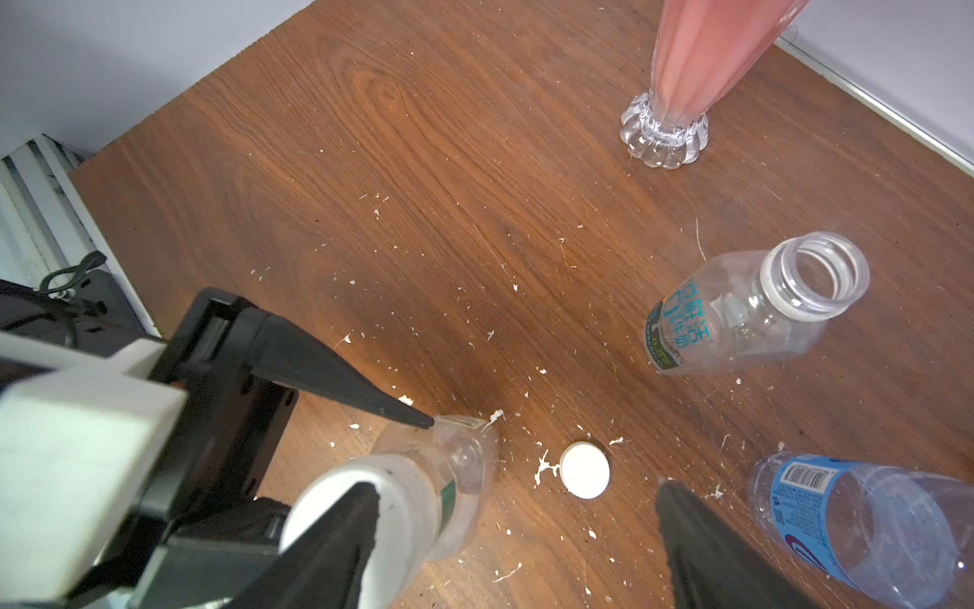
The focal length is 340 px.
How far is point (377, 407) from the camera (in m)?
0.151
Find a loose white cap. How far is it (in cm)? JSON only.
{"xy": [586, 470], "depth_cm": 29.0}
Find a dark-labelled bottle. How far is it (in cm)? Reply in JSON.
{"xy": [738, 315], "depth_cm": 19.4}
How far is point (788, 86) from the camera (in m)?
0.410
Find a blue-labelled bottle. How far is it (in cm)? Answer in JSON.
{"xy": [865, 531], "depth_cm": 17.5}
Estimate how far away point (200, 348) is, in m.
0.130
